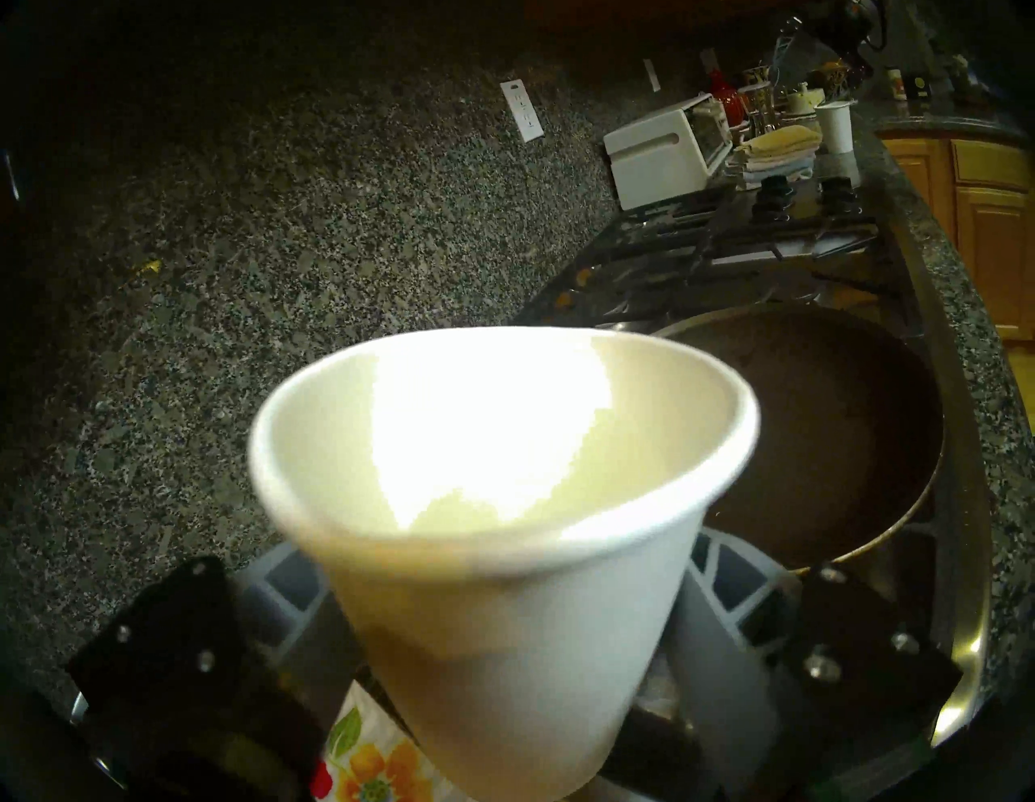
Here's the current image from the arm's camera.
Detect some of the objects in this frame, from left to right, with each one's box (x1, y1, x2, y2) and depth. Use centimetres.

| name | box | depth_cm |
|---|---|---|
| floral cloth | [310, 682, 473, 802] | 19.7 |
| white wall outlet | [501, 79, 544, 142] | 68.6 |
| black gas stove | [513, 176, 984, 800] | 40.8 |
| white toaster oven | [604, 93, 732, 210] | 80.2 |
| black frying pan | [657, 304, 944, 570] | 19.6 |
| red bottle | [709, 69, 745, 128] | 141.1 |
| folded towel | [737, 125, 822, 158] | 62.2 |
| folded towel | [741, 145, 819, 171] | 64.9 |

